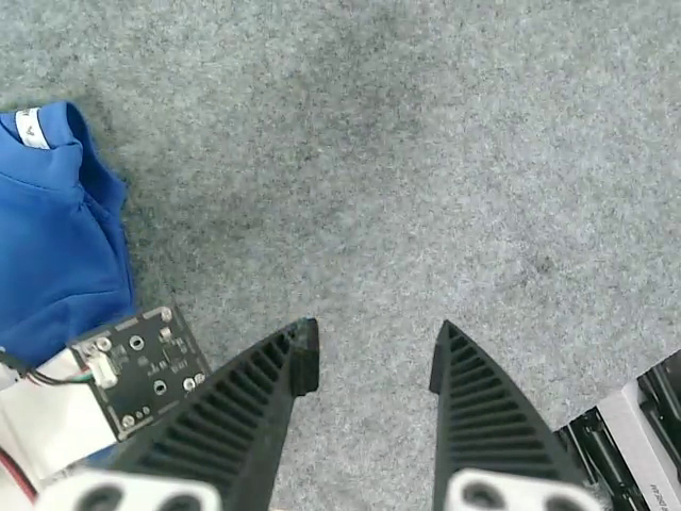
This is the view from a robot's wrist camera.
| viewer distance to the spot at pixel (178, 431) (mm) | 87 |
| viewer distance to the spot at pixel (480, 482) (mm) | 74 |
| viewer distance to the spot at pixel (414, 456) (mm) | 304 |
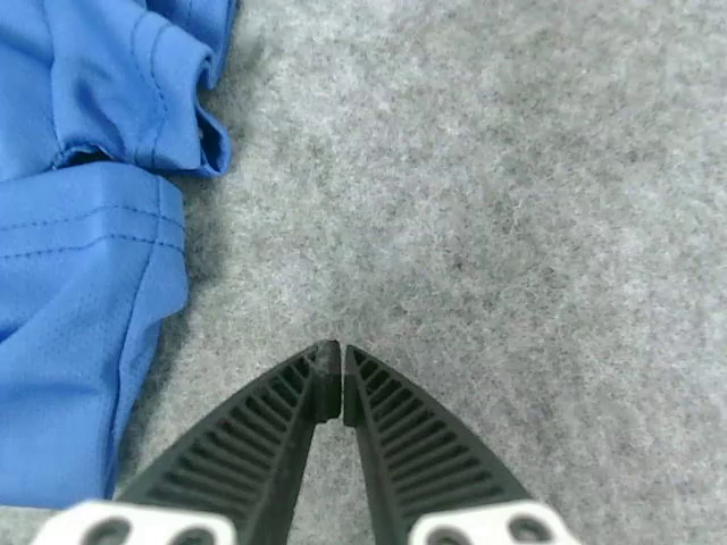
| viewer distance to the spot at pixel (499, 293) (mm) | 138 |
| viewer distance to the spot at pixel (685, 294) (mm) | 137 |
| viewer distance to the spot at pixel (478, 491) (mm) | 84 |
